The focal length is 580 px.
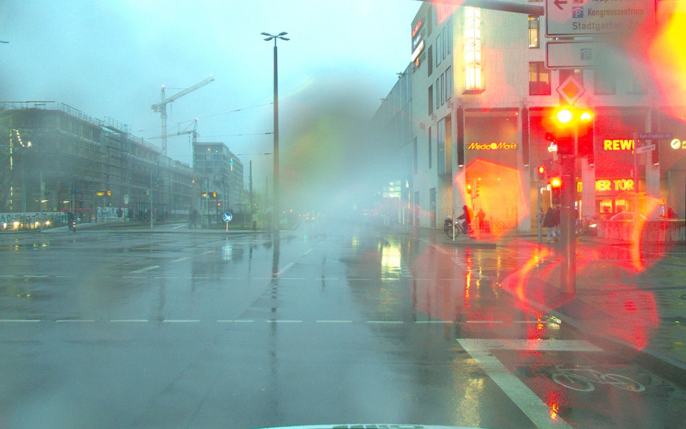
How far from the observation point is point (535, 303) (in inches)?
418

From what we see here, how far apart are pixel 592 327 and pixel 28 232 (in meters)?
42.0

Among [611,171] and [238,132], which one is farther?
[611,171]

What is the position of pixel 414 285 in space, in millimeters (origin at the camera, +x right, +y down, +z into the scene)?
(6495, 6941, 56336)

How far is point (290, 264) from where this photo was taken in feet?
51.0

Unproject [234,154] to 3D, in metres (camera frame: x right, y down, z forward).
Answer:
(-7.73, -3.68, 39.17)

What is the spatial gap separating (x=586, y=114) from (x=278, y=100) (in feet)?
79.7

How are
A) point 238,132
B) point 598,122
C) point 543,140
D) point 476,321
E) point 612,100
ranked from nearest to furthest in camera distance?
1. point 476,321
2. point 543,140
3. point 238,132
4. point 612,100
5. point 598,122

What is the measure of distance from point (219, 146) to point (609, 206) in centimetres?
3854

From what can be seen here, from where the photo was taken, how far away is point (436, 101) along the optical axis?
51.4 meters

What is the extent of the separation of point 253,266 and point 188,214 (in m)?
5.46

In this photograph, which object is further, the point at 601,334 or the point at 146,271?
the point at 146,271

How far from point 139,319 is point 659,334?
673 centimetres

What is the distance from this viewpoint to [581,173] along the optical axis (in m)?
49.0

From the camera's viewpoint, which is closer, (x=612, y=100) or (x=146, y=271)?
(x=146, y=271)

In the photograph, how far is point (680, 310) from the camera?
28.2ft

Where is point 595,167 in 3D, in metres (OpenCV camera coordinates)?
(19.37, -3.29, 45.31)

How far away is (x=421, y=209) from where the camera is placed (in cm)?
5664

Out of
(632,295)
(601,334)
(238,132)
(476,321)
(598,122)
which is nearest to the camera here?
(601,334)

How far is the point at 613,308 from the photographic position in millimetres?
8958

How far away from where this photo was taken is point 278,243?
1795 inches

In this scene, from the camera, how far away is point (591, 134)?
4511cm

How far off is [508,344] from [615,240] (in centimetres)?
1993
